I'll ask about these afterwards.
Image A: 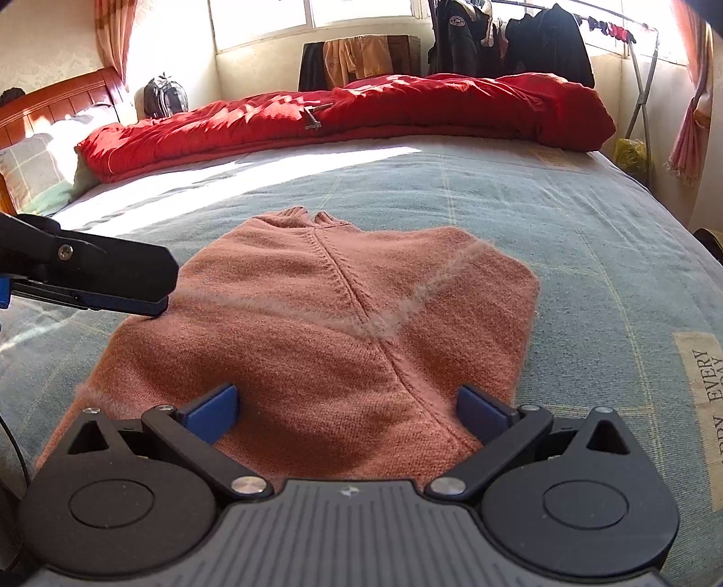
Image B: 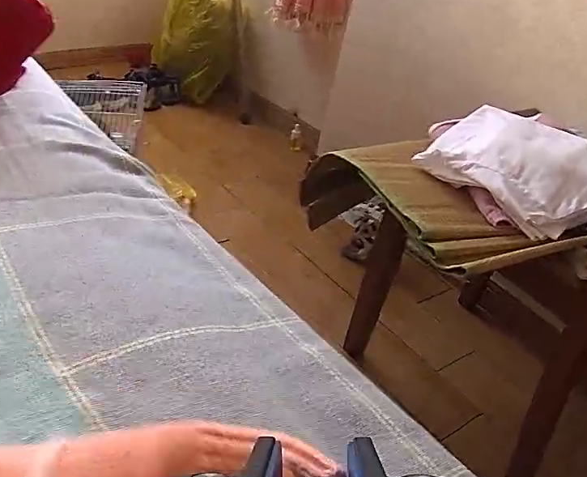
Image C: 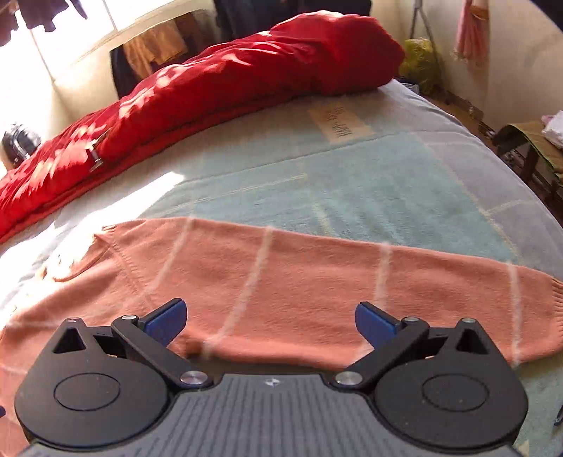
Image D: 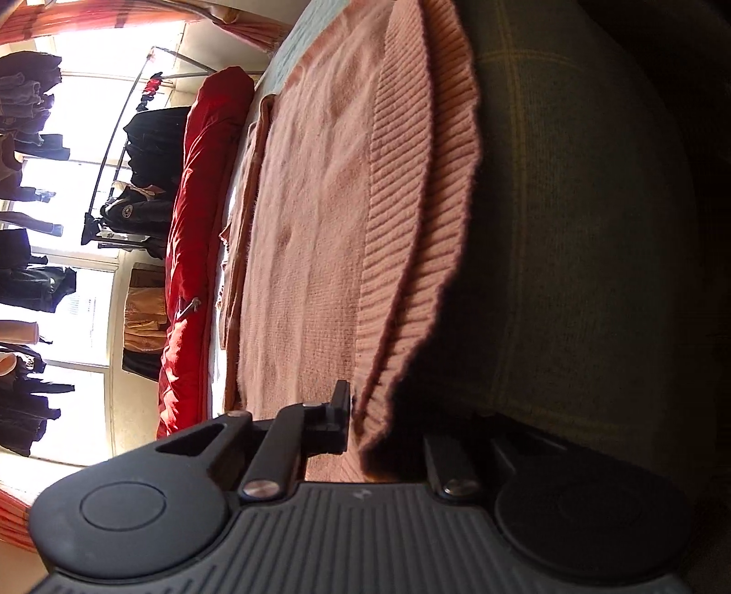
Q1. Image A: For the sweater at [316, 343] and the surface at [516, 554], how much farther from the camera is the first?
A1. approx. 11.8 centimeters

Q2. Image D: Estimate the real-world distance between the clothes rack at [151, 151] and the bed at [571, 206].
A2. approx. 232.7 centimeters

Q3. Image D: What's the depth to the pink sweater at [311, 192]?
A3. approx. 26.0 centimeters

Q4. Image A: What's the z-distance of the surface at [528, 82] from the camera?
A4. approx. 71.7 centimeters

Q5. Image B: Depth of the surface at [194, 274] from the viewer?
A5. approx. 40.3 centimeters

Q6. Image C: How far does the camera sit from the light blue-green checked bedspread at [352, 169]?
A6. approx. 31.6 centimeters

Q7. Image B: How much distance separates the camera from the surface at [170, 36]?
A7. approx. 204.5 centimeters

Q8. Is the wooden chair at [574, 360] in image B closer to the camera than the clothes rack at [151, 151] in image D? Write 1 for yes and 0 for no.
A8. 1

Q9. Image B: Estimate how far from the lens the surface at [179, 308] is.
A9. approx. 35.6 centimeters

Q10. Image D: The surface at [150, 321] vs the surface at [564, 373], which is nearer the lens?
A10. the surface at [564, 373]

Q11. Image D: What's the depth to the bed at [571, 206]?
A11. approx. 9.5 centimeters

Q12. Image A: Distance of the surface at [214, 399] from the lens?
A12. approx. 11.1 centimeters

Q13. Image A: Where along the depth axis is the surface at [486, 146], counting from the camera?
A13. approx. 62.5 centimeters

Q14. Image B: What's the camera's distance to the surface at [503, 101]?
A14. approx. 119.1 centimeters

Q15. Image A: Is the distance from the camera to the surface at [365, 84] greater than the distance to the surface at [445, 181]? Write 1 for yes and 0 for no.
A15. 1

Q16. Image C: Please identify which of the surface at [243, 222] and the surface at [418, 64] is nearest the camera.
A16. the surface at [243, 222]

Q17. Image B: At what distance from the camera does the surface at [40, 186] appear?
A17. approx. 45.0 centimeters

